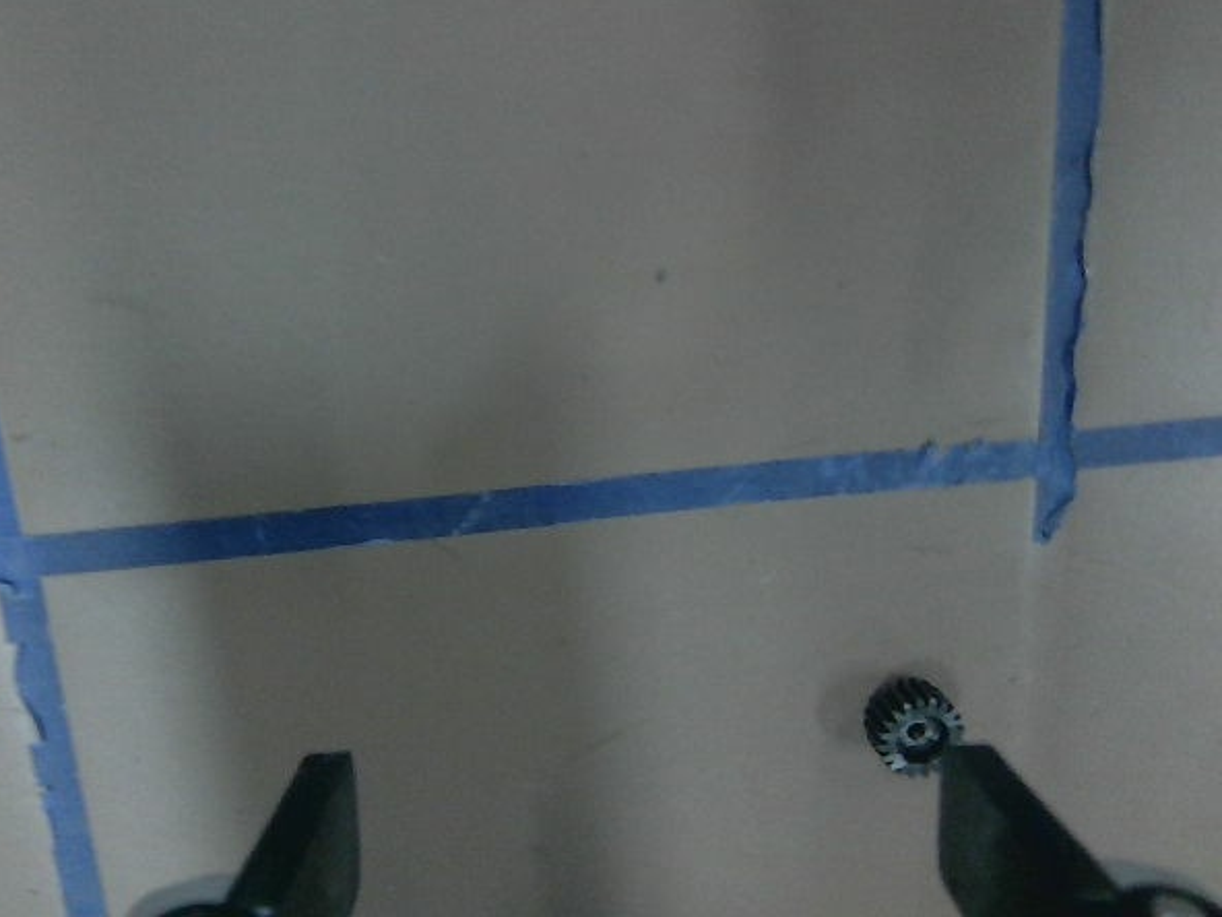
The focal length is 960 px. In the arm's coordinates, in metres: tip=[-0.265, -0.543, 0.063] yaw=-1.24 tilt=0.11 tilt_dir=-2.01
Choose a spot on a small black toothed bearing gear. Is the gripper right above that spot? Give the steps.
Small black toothed bearing gear: pixel (913, 721)
Where the gripper would land: (596, 610)
Offset right in the image ≈ 0.076 m
Offset up in the image ≈ -0.029 m
Image right, in the arm's axes = (cos(yaw), sin(yaw)) = (cos(-1.24), sin(-1.24)) = (0.325, -0.946)
Image up, in the arm's axes = (-sin(yaw), cos(yaw)) = (0.946, 0.325)
Move = offset right × image right + offset up × image up = 0.076 × (0.325, -0.946) + (-0.029) × (0.946, 0.325) = (-0.003, -0.081) m
New position = tip + move = (-0.265, -0.543) + (-0.003, -0.081) = (-0.268, -0.624) m
Length of the move = √((-0.003)² + (-0.081)²) = 0.081 m
Lined up (within 0.02 m)? 0.081 ≥ 0.02, so no
